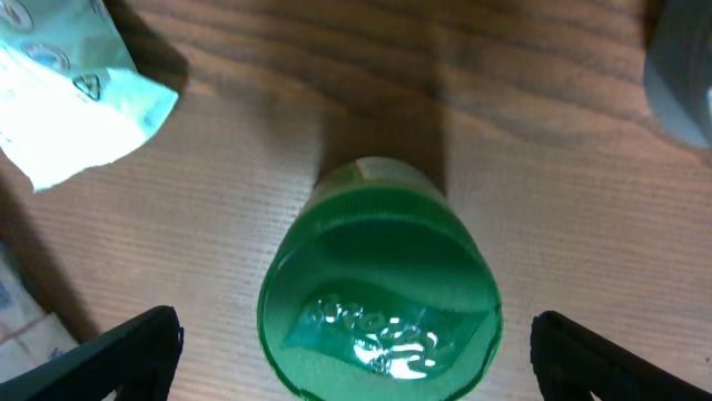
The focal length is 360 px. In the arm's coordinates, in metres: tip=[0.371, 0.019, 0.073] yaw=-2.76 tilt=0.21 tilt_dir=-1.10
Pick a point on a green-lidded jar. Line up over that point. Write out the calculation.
Green-lidded jar: at (379, 311)
Where the gripper would land: (354, 327)
Error right in the image ≈ 0.006 m
Error up in the image ≈ 0.005 m
Image right, in the arm's axes = (cos(yaw), sin(yaw)) = (cos(-2.76), sin(-2.76)) = (-0.928, -0.372)
Image up, in the arm's axes = (-sin(yaw), cos(yaw)) = (0.372, -0.928)
Move = error right * image right + error up * image up = 0.006 * (-0.928, -0.372) + 0.005 * (0.372, -0.928) = (-0.004, -0.007) m
Target = tip + move = (0.371, 0.019) + (-0.004, -0.007) = (0.367, 0.012) m
Distance to move = sqrt((-0.004)^2 + (-0.007)^2) = 0.008 m
Already lined up (within 0.02 m)? 0.008 < 0.02, so yes
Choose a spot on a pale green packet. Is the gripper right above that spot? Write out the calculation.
Pale green packet: at (85, 110)
Where the gripper would land: (354, 327)
Error right in the image ≈ -0.102 m
Error up in the image ≈ 0.056 m
Image right, in the arm's axes = (cos(yaw), sin(yaw)) = (cos(-2.76), sin(-2.76)) = (-0.928, -0.372)
Image up, in the arm's axes = (-sin(yaw), cos(yaw)) = (0.372, -0.928)
Move = error right * image right + error up * image up = -0.102 * (-0.928, -0.372) + 0.056 * (0.372, -0.928) = (0.115, -0.014) m
Target = tip + move = (0.371, 0.019) + (0.115, -0.014) = (0.486, 0.005) m
Distance to move = sqrt(0.115^2 + (-0.014)^2) = 0.116 m
Lined up (within 0.02 m)? 0.116 >= 0.02, so no
